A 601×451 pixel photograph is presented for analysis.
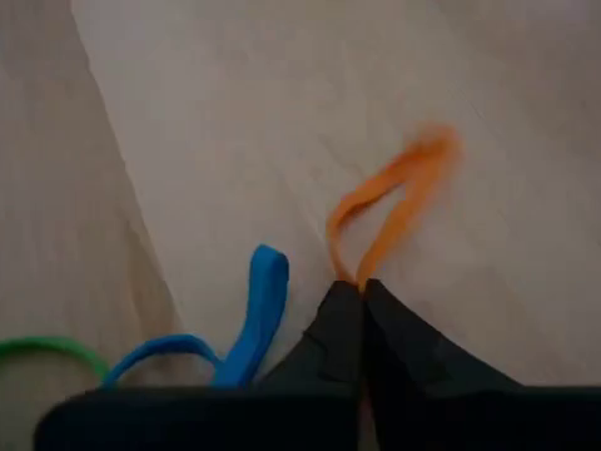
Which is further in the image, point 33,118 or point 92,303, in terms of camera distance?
point 33,118

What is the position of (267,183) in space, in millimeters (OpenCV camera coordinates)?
(-9, -12, 118)

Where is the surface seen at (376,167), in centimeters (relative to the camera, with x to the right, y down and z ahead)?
(2.3, -1.7, 11.9)

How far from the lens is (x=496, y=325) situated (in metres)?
0.10

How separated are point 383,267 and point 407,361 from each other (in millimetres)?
44

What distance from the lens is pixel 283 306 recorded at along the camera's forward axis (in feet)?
0.34

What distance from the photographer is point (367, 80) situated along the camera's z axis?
13.2 centimetres

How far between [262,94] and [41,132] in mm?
68

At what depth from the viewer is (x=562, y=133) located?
0.12 metres

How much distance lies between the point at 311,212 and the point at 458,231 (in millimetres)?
42

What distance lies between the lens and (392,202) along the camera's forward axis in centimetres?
11.5

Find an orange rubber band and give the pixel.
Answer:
(391, 202)

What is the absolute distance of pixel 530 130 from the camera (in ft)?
0.40

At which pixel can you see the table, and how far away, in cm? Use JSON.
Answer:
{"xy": [576, 188], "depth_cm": 11.4}

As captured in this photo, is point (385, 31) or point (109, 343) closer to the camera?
point (109, 343)

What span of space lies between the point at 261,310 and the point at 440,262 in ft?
0.16

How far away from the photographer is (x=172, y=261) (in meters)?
0.11

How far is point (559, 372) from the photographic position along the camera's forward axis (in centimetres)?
9.5
